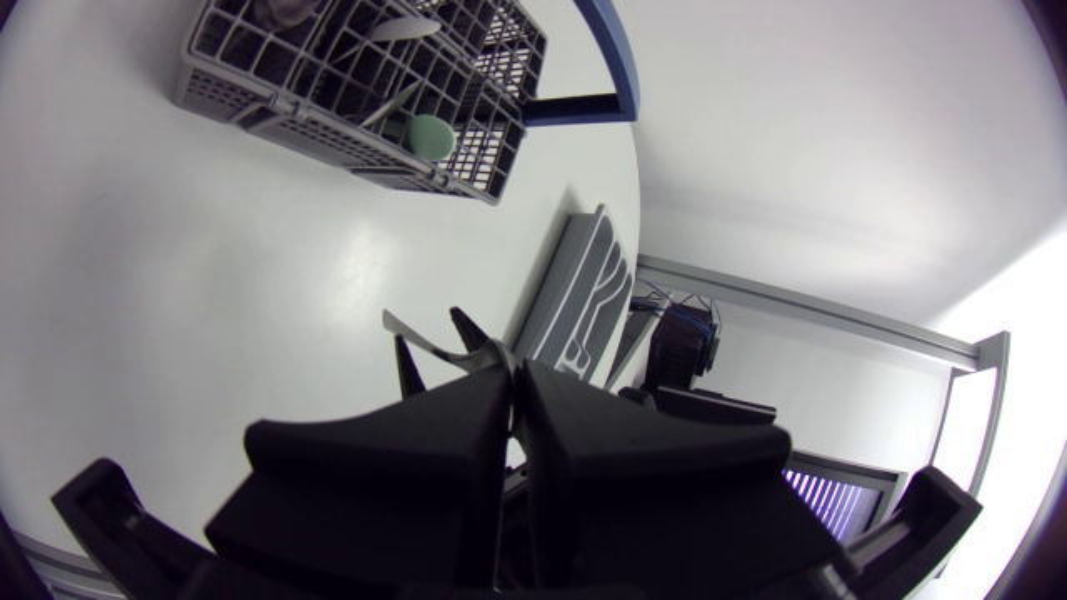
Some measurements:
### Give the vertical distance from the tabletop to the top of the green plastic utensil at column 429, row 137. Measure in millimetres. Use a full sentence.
Measured up from the tabletop, the highest point of the green plastic utensil at column 429, row 137 is at 148 mm.

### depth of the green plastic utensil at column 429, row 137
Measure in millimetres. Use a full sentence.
The distance from the camera to the green plastic utensil at column 429, row 137 comes out to 173 mm.

